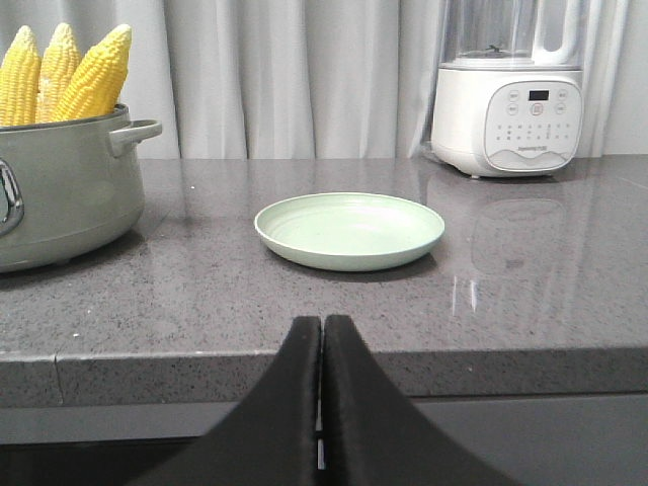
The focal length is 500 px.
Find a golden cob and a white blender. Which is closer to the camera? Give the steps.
Golden cob: pixel (62, 56), depth ≈ 54.9 cm
White blender: pixel (507, 120), depth ≈ 73.0 cm
Depths: 54.9 < 73.0
Closer: golden cob
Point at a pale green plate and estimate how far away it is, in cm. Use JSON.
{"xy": [347, 232], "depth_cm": 54.9}
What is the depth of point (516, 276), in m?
0.463
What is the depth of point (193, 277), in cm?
45.8
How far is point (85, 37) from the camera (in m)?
0.858
